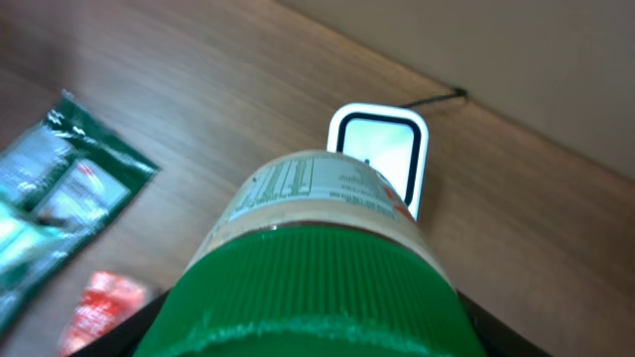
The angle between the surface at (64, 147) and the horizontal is 6 deg.
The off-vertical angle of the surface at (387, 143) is 71 deg.
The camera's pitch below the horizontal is 75 deg.
